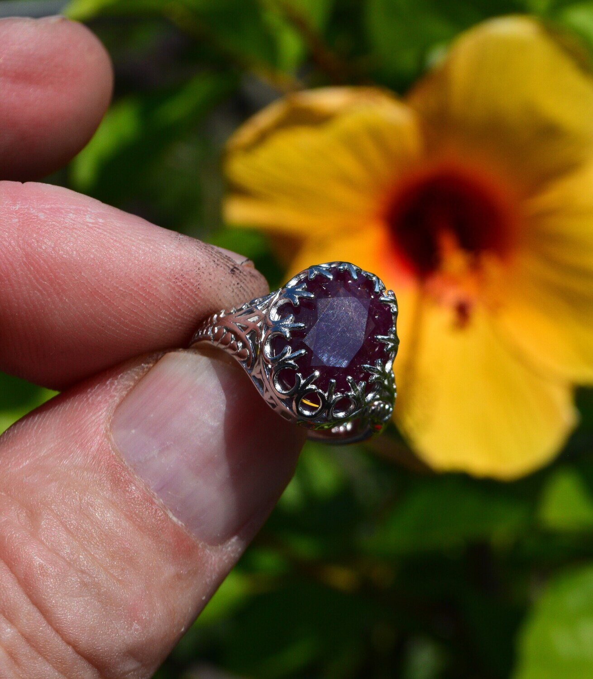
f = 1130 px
How much is the width of the gemstone located at (339,329)? Measure in centimetres. Number only. 0.9
how far the filigree setting located at (286,368) from the gemstone located at (339,329)
Measure in centimetres. Number only. 0.6
I'm curious how wide the filigree setting is. Measure in centimetres. Number only. 1.5
